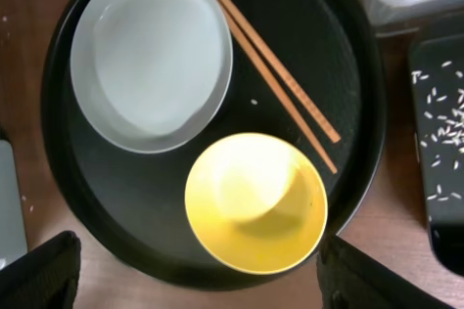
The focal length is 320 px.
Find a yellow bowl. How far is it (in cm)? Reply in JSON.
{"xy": [255, 192], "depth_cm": 30.8}
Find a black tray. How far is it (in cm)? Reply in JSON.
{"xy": [122, 186], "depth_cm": 37.1}
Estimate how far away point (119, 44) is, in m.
0.354
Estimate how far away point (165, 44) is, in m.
0.334
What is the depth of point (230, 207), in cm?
31.7
